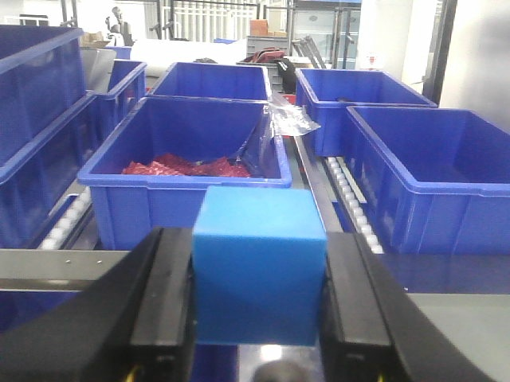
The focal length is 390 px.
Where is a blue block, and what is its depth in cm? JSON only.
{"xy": [260, 274], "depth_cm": 10.0}
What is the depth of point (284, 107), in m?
0.957
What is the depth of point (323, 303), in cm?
9.8
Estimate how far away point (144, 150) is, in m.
0.989
